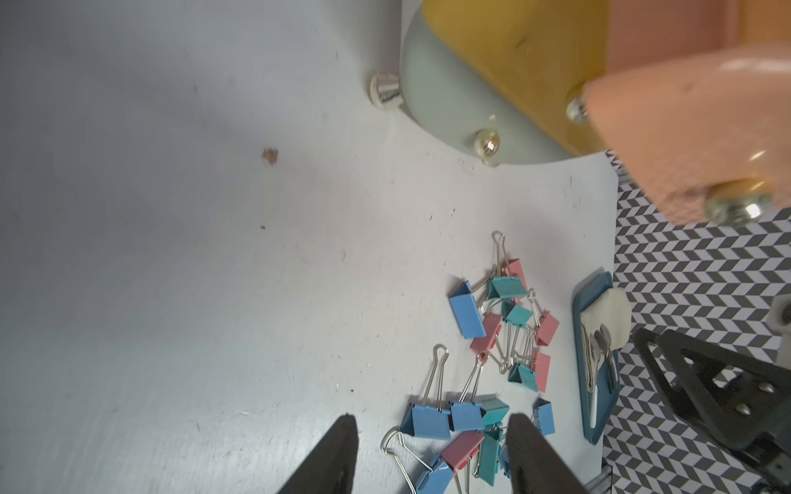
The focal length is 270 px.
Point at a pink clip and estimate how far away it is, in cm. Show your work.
Pixel: (482, 345)
Edges: (478, 353), (498, 314)
Apparent size = sqrt((498 - 478)^2 + (353 - 314)^2) = 44 px
True size ≈ 5.3 cm
Distance = focal length * true size / apparent size = 270 * 5.3 / 44 = 32.5 cm
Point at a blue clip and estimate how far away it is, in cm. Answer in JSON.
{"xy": [462, 301], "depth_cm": 29.0}
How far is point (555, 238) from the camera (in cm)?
48.5
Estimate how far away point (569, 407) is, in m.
0.509
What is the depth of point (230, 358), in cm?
16.6
